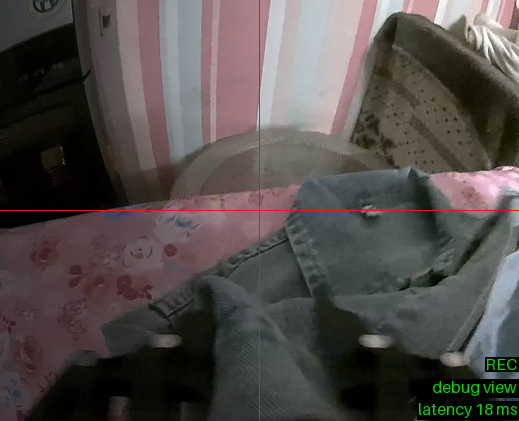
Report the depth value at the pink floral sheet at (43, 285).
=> About 17.4 centimeters.
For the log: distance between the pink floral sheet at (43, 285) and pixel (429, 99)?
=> About 74.7 centimeters.
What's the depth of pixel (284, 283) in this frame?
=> About 17.5 centimeters.
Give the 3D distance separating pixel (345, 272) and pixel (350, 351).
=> About 10.8 centimeters.
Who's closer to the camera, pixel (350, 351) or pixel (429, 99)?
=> Pixel (350, 351).
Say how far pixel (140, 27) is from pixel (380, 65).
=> About 61.3 centimeters.
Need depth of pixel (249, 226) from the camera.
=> About 23.6 centimeters.
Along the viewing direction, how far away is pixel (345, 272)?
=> About 17.8 centimeters.
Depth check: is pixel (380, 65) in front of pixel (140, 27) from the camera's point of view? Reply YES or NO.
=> NO.
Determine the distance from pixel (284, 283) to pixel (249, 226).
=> About 7.5 centimeters.
